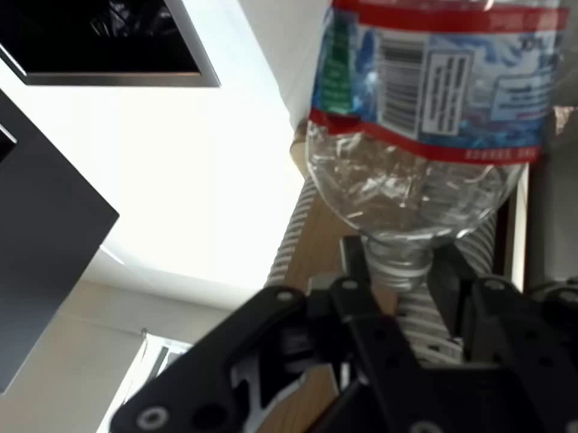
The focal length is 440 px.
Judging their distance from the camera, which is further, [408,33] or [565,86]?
[565,86]

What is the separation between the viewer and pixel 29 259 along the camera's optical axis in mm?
694

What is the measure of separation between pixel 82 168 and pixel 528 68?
747 millimetres

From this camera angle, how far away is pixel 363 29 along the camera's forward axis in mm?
114

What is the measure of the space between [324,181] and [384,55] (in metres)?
0.049

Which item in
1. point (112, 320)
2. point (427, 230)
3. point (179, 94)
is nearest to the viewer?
point (427, 230)

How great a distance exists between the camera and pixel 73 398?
3.736ft

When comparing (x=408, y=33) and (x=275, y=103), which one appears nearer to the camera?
(x=408, y=33)

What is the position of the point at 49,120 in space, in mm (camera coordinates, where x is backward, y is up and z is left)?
(-646, 135, 337)

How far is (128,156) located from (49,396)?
0.823m

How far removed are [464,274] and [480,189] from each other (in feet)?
0.090

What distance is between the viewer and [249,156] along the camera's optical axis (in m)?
0.564

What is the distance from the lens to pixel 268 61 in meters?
0.424

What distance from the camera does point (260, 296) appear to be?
12.0 cm

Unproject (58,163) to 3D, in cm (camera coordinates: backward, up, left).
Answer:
(-71.7, 8.3, 36.0)

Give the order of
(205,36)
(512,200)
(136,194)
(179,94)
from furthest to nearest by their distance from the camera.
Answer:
(136,194) > (179,94) > (205,36) > (512,200)

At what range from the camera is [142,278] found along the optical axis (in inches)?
45.33

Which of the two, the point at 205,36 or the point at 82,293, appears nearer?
the point at 205,36

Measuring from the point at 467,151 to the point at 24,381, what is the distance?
136.9 centimetres

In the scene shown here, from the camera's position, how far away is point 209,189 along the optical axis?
26.24 inches

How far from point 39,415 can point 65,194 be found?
71.1 cm

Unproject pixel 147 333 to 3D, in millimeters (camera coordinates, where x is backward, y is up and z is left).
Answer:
(-1164, -303, 364)

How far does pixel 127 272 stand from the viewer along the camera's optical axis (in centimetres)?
114.4
